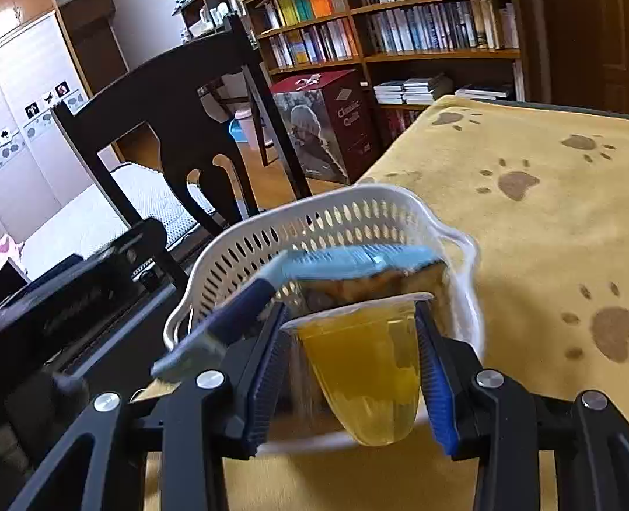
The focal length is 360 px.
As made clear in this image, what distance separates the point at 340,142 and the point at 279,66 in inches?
33.89

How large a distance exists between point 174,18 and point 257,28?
5.445ft

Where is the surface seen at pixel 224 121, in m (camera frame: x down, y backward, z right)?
(-1.227, -3.121, -0.866)

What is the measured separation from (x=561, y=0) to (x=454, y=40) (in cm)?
52.8

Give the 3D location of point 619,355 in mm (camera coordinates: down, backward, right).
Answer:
(72, -161, 191)

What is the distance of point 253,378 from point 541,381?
18.6 centimetres

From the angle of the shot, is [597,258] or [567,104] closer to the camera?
[597,258]

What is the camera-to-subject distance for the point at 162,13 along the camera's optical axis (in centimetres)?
294.5

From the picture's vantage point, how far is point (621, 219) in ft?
0.73

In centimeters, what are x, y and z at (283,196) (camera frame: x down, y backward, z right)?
(-32.8, -200.6, -17.5)

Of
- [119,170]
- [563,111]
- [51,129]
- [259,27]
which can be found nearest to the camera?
[563,111]

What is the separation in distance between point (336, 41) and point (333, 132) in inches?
21.83

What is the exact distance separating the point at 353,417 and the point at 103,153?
3909 mm

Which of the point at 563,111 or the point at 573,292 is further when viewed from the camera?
the point at 563,111

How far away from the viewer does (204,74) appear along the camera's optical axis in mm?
603

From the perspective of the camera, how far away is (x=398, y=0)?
124.7 cm

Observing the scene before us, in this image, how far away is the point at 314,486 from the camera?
0.597 ft

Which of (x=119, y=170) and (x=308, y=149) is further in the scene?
(x=119, y=170)

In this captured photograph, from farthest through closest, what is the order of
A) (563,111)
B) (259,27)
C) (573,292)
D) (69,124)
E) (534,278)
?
(259,27), (69,124), (563,111), (534,278), (573,292)

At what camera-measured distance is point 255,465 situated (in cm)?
20.0

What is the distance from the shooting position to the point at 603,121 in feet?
1.01

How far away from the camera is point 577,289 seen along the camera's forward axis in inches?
8.12

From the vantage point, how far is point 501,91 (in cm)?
129.3
